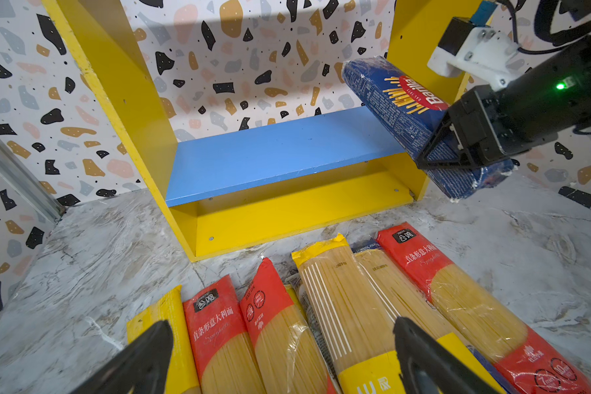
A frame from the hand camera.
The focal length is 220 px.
If this photo were flipped top to bottom, which half would the red spaghetti pack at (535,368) appear in, left or right? -> right
Is more or less of the red spaghetti pack found on the photo's right half than on its left half? -> more
